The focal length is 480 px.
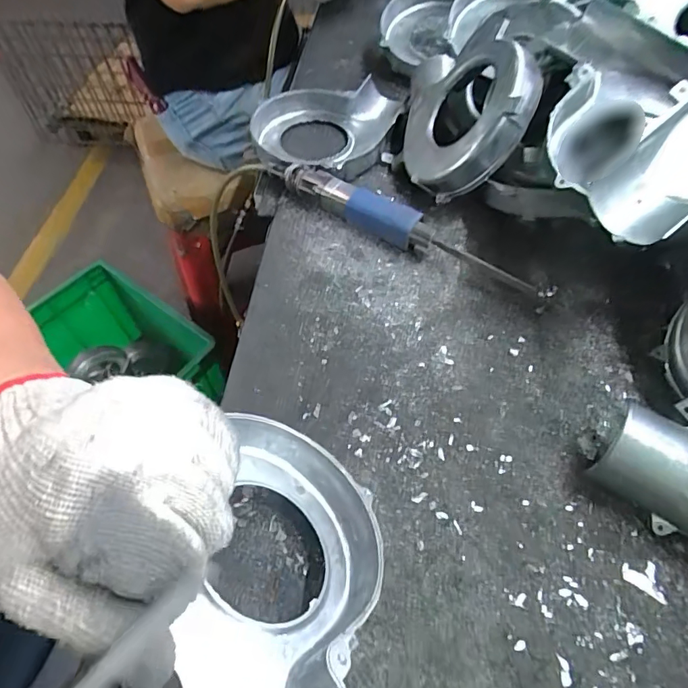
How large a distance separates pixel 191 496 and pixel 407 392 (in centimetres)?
21.3

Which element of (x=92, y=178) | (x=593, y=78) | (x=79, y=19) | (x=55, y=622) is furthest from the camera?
(x=92, y=178)

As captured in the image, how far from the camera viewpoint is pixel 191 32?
2.099 feet

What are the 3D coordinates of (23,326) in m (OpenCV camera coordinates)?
(-0.201, -0.011, 0.300)

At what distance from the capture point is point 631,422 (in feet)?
0.986

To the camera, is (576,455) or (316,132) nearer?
(576,455)

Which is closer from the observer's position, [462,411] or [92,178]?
[462,411]

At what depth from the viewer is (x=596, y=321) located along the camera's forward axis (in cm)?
40.3

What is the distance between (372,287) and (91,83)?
1.666 metres

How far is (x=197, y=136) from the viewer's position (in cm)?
84.8

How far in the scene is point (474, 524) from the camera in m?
0.318

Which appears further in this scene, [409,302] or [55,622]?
[409,302]

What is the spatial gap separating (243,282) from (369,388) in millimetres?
910

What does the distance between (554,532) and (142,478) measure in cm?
26.1

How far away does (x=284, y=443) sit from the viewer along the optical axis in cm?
32.7

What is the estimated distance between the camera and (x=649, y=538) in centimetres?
30.9

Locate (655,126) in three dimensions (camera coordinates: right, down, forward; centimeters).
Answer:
(20.7, -14.5, 31.8)

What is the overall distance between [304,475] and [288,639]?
106mm

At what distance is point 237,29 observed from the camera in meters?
0.599

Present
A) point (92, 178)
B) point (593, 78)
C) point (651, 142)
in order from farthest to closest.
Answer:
point (92, 178)
point (593, 78)
point (651, 142)

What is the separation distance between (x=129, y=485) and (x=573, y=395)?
12.54 inches

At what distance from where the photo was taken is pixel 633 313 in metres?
0.403

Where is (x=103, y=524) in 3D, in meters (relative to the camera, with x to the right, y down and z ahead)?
(-0.086, 0.065, 0.171)
